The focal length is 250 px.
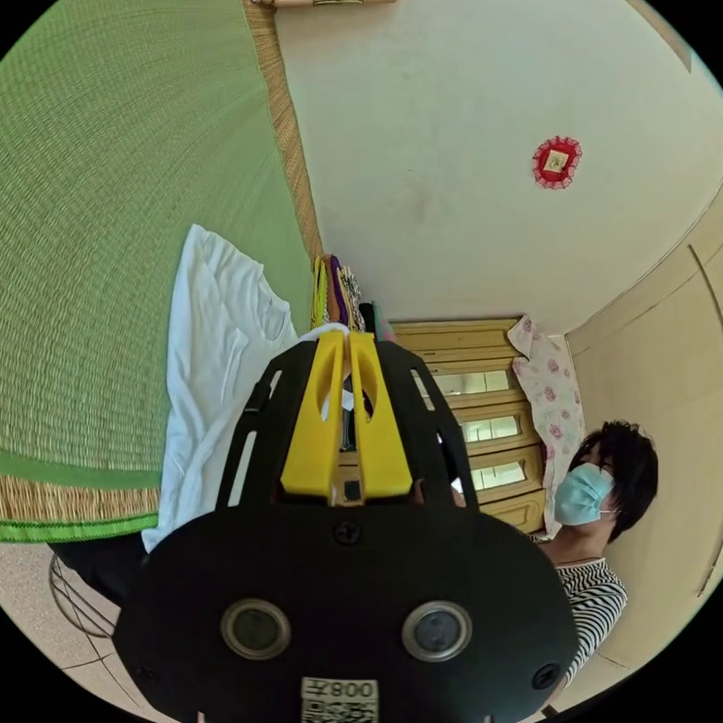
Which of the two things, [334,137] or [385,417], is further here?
[334,137]

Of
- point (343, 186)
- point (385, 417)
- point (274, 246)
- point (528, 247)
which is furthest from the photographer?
point (528, 247)

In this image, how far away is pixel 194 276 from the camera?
29.5 cm

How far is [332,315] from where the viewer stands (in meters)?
1.208

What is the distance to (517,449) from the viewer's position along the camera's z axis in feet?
6.554

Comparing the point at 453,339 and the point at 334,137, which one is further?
the point at 453,339

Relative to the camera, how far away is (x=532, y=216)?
3.737ft

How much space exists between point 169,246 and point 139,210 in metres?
0.068

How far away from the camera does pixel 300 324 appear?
0.929 m

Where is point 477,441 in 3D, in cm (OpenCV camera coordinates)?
(102.4, 71.6, 205.2)

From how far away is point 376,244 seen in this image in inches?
56.95

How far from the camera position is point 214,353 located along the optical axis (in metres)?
0.360

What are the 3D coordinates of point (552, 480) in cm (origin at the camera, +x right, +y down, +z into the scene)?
(174.7, 111.7, 180.3)

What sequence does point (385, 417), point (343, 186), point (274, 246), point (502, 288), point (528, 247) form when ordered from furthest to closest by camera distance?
point (502, 288) > point (528, 247) > point (343, 186) > point (274, 246) > point (385, 417)

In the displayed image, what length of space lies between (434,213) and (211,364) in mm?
1343

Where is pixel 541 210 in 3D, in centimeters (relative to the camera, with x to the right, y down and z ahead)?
(106.5, -84.5, 108.2)

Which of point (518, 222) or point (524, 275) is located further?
point (524, 275)

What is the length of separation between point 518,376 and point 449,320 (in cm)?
85.6

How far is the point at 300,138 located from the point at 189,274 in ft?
3.146

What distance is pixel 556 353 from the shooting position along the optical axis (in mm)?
2171

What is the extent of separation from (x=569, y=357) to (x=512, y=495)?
5.659 ft

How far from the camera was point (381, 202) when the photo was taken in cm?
114.3

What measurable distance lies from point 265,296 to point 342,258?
111.9cm
